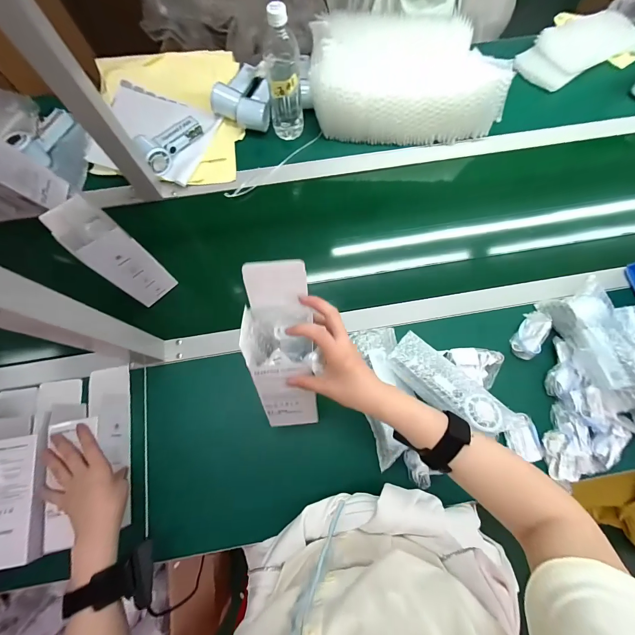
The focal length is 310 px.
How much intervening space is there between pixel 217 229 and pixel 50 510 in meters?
0.644

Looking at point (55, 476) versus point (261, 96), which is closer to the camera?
point (55, 476)

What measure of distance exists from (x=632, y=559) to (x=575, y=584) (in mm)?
1419

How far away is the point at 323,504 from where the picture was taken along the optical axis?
0.417 metres

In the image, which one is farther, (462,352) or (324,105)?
(324,105)

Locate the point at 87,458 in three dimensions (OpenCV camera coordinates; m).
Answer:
(-0.317, 0.194, 0.424)

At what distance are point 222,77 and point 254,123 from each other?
171 millimetres

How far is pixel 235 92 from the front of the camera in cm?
64.8

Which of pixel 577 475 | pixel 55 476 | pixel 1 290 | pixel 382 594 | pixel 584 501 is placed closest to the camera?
pixel 382 594

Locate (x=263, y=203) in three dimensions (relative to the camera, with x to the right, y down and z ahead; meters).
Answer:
(-0.151, -0.315, 0.851)

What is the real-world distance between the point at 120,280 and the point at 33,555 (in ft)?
1.272

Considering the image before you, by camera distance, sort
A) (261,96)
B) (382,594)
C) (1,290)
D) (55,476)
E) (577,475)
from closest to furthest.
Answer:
(382,594), (1,290), (55,476), (577,475), (261,96)

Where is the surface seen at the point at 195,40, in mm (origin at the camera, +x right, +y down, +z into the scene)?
(-507, -1155, 1282)

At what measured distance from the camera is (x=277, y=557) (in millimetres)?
388

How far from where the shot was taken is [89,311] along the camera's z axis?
0.376 meters

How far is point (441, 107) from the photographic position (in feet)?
1.951

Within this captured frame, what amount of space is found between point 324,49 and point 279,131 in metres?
0.167

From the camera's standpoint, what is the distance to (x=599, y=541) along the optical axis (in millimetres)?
264

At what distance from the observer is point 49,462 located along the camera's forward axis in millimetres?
437

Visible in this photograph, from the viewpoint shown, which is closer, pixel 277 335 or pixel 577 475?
pixel 277 335

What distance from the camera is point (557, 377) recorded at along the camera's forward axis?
1.684 ft

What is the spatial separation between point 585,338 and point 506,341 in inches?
4.38

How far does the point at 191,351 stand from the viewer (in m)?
0.559
